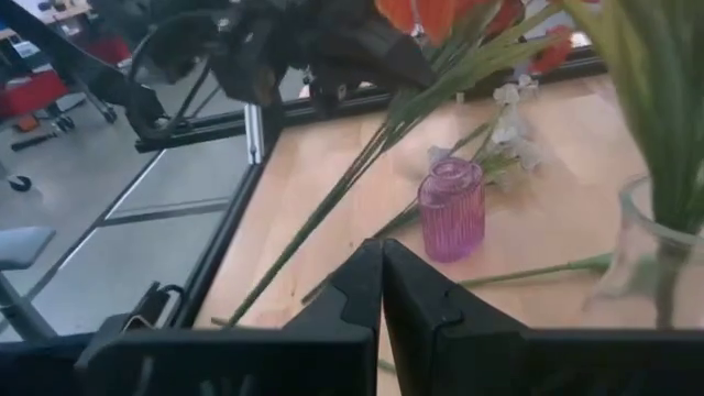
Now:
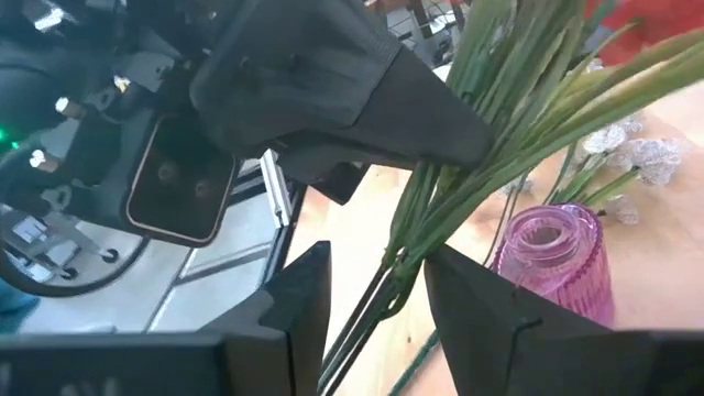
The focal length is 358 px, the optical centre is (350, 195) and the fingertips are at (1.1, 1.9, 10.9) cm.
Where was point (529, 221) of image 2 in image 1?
[444, 165]
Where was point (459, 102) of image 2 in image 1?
[425, 61]
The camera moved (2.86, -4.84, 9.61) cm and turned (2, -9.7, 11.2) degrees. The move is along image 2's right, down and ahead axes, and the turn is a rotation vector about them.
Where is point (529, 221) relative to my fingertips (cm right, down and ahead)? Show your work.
In image 1: (444, 165)
Lens distortion: small
Corrected for the turn = (444, 165) rotated by (-2, 9.7, -11.2) degrees = (505, 151)
Disparity in y = 151 - 221 = -70 px
Pixels from centre = 151 - 195 = -44 px
Depth = (focal length * move down - pixels from centre * move ahead) / disparity = (358 * (-4.84) - (-44) * 9.61) / (-70) = (-1732.72 - (-422.84)) / (-70) = -1309.88 / (-70) = 18.7 cm
Right of the camera = (x - centre x) * depth / focal length = (529 - 350) * 18.7 / 358 = 9.3 cm
Down from the camera = (y - centre y) * depth / focal length = (221 - 195) * 18.7 / 358 = 1.4 cm
From the fingertips = (right, down, depth) - fingertips = (9.3, 1.4, 18.7) - (1.1, 1.9, 10.9) = (8.2, -0.5, 7.8) cm
Between the fingers? no
